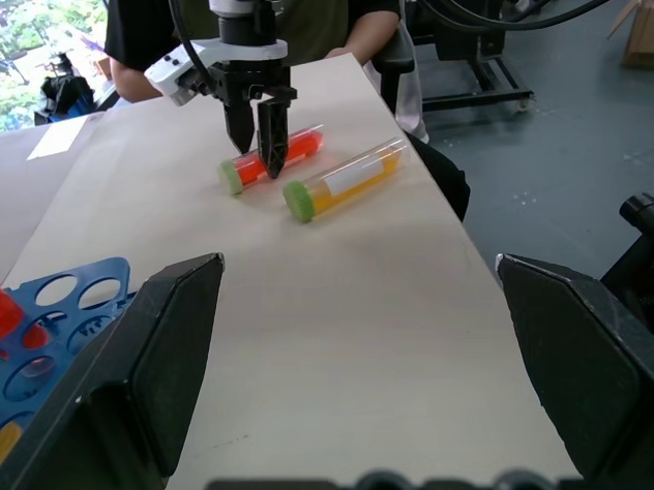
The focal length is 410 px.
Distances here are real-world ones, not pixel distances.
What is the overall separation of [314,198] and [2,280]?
0.32m

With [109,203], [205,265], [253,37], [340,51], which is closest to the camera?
[205,265]

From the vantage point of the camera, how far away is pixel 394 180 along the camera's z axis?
1.266 ft

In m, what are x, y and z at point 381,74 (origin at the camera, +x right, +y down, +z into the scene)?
(0.113, -0.355, 0.853)

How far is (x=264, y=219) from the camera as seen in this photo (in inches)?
14.92

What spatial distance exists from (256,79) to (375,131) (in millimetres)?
163

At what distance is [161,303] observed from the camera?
0.232 feet

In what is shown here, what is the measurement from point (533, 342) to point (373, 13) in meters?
0.92

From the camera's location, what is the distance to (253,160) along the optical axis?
1.332 feet

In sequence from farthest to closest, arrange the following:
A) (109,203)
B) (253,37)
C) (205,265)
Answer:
1. (109,203)
2. (253,37)
3. (205,265)

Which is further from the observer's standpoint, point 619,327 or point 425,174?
point 425,174

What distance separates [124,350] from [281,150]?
0.35m

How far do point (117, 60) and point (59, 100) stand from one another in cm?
27.3

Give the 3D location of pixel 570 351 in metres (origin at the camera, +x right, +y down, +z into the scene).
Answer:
(0.044, 0.019, 0.073)

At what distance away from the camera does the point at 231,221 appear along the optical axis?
15.22 inches

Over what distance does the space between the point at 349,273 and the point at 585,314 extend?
24.3 cm

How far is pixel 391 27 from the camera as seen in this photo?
85.9 cm

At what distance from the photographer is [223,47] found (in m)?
0.33

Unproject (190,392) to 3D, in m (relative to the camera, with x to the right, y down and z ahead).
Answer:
(-0.026, 0.028, 0.077)

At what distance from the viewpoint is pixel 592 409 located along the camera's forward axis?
6.7 cm

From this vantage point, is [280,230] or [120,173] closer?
[280,230]

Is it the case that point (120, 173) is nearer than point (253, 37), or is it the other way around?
point (253, 37)

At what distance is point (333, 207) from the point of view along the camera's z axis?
1.214ft
